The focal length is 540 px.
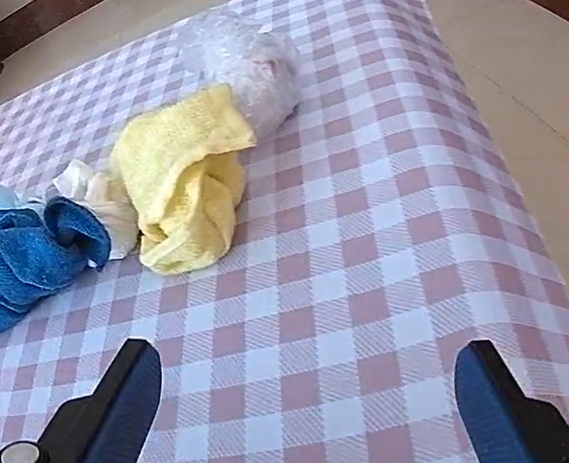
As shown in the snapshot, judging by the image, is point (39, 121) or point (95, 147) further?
point (39, 121)

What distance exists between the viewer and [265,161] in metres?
0.284

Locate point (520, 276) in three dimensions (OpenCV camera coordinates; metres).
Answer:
(0.093, 0.019, 0.198)

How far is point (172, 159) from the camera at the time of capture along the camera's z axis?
22.1 cm

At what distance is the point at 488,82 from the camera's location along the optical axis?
98.3 centimetres

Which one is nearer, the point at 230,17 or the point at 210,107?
the point at 210,107

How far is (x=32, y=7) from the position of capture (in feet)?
7.588

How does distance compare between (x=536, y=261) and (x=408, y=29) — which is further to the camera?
(x=408, y=29)

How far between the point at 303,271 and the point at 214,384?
0.196 ft

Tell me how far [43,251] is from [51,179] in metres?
0.144

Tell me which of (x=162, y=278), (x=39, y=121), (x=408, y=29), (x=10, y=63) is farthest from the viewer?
(x=10, y=63)

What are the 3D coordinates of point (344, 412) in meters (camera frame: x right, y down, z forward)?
(0.020, 0.062, 0.176)

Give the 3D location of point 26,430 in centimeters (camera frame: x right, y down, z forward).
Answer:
(-12.1, 9.4, 22.0)

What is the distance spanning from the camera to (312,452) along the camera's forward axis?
170mm

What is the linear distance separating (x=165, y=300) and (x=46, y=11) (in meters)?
2.641

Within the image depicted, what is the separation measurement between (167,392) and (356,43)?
24.3 centimetres

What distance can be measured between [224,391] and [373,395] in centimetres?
5.8

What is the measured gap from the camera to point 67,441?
81 millimetres

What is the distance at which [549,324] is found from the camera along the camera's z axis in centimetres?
18.5

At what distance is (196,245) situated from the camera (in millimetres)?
226

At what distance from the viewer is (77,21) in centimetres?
235.0

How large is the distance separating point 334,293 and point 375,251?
0.081 feet

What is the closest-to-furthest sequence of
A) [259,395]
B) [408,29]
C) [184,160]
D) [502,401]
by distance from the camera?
[502,401] → [259,395] → [184,160] → [408,29]
